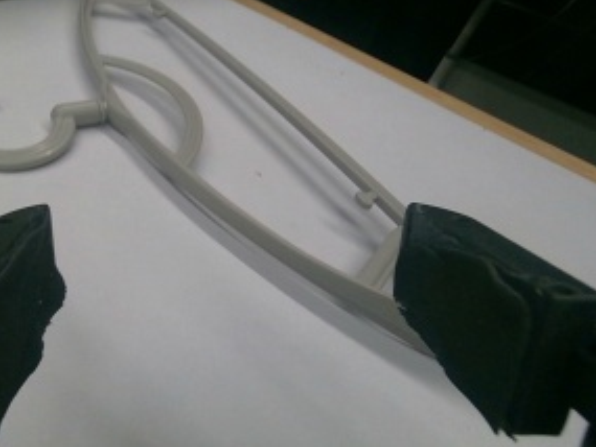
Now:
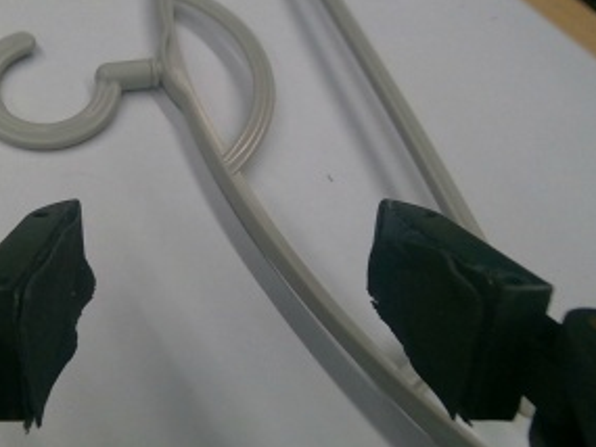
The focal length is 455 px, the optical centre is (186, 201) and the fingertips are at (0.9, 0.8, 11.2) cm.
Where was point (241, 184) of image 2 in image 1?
[193, 174]
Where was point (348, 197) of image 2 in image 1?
[278, 186]
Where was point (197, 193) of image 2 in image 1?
[157, 187]
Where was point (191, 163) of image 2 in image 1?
[146, 169]
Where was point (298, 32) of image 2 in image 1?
[206, 83]
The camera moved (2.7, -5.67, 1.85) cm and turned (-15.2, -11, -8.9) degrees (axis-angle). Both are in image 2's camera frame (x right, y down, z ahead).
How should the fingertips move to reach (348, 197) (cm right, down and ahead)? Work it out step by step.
Match in image 1: (278, 186)
Lens distortion: small
Corrected for the turn = (278, 186) rotated by (15.2, 11, 8.9) degrees = (392, 80)
Shift in y = 80 − 197 = -117 px
Pixels from centre = 80 − 201 = -121 px
Depth = (focal length × move down − pixels from centre × move ahead) / shift = (455 × (-5.67) − (-121) × 1.85) / (-117) = (-2579.85 − (-223.85)) / (-117) = -2356 / (-117) = 20.1 cm
Right of the camera = (x − centre x) × depth / focal length = (348 − 186) × 20.1 / 455 = 7.2 cm
Down from the camera = (y − centre y) × depth / focal length = (197 − 201) × 20.1 / 455 = -0.2 cm
From the fingertips = (right, down, depth) − fingertips = (7.2, -0.2, 20.1) − (0.9, 0.8, 11.2) = (6.3, -1.0, 8.9) cm
Is that point where the fingertips would close? no
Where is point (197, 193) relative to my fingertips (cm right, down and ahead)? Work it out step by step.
Match in image 1: (157, 187)
Lens distortion: small
Corrected for the turn = (157, 187) rotated by (15.2, 11, 8.9) degrees = (258, 64)
Shift in y = 64 − 193 = -129 px
Pixels from centre = 64 − 201 = -137 px
Depth = (focal length × move down − pixels from centre × move ahead) / shift = (455 × (-5.67) − (-137) × 1.85) / (-129) = (-2579.85 − (-253.45)) / (-129) = -2326.4 / (-129) = 18.0 cm
Right of the camera = (x − centre x) × depth / focal length = (197 − 186) × 18.0 / 455 = 0.4 cm
Down from the camera = (y − centre y) × depth / focal length = (193 − 201) × 18.0 / 455 = -0.3 cm
From the fingertips = (right, down, depth) − fingertips = (0.4, -0.3, 18.0) − (0.9, 0.8, 11.2) = (-0.5, -1.1, 6.8) cm
Is that point where the fingertips would close? no
